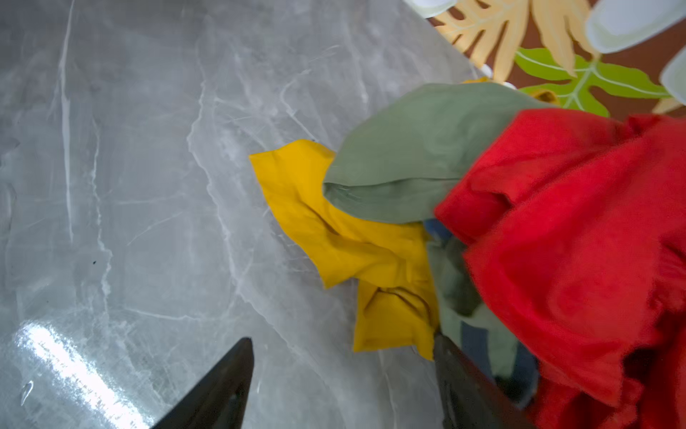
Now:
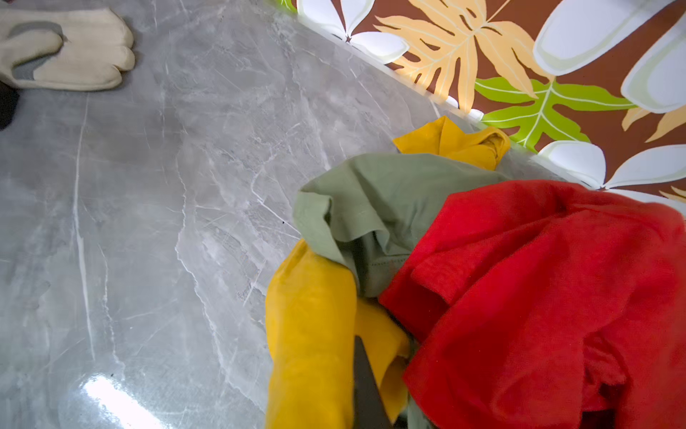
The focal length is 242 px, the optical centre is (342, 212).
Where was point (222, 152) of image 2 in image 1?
[251, 51]
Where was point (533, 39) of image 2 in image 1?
[590, 7]
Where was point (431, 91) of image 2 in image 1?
[467, 56]
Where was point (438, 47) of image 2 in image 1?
[488, 5]
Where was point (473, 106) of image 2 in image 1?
[507, 79]
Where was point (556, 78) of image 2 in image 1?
[601, 56]
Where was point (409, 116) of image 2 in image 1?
[448, 70]
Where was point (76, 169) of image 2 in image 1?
[67, 20]
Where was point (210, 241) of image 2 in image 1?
[230, 140]
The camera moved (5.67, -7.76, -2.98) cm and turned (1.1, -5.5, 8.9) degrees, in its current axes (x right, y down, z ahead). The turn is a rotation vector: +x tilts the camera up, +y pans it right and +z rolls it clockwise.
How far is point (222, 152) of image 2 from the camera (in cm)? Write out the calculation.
Match in image 1: (251, 51)
Lens distortion: small, but non-square pixels can throw off triangulation
Estimated depth ≈ 32.3 cm
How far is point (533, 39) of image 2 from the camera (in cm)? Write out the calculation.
Match in image 1: (590, 7)
Lens distortion: small, but non-square pixels can throw off triangulation
Estimated depth ≈ 31.5 cm
